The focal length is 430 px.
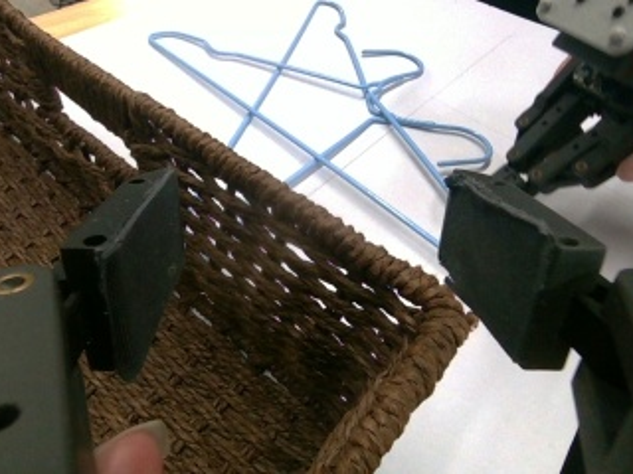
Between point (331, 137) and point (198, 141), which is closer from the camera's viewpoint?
point (198, 141)

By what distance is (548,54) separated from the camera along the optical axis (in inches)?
19.28

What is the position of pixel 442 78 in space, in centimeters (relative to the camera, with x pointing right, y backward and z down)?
(12.2, -43.0, -15.6)

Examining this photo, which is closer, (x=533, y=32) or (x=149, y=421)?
(x=149, y=421)

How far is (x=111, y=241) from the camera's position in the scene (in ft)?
0.24

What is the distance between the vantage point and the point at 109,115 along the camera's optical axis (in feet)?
0.60

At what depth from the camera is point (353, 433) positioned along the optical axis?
9.4 cm

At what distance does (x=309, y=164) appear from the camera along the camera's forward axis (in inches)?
12.69

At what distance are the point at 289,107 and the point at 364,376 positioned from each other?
0.880 ft

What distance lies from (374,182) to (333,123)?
0.07 m

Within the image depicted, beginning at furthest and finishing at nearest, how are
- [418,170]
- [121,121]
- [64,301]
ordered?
[418,170], [121,121], [64,301]

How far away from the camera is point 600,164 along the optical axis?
0.786 feet

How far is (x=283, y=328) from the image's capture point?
18.0cm

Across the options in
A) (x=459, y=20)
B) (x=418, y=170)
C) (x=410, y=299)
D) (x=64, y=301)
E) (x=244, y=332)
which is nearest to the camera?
(x=64, y=301)

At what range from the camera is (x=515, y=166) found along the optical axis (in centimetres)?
27.8

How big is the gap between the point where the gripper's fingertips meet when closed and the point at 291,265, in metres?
0.05

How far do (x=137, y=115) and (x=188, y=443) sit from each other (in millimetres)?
146

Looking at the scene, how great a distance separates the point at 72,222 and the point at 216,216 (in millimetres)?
138

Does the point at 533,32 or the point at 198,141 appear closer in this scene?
the point at 198,141

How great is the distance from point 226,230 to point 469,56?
0.40m

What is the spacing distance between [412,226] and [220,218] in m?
0.16

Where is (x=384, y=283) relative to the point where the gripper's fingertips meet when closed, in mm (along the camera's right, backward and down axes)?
(24, -20, 18)

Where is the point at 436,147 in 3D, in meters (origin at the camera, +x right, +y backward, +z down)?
(0.097, -0.360, -0.074)

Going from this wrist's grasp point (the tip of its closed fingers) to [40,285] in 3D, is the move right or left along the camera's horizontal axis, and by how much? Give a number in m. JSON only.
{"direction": "left", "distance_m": 0.043}

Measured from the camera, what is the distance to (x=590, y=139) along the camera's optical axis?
0.24 meters

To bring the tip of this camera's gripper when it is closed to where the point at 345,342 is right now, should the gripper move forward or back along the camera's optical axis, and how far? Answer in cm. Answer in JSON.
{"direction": "forward", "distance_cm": 4.8}

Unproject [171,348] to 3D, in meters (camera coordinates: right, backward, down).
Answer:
(-0.075, -0.215, 0.058)
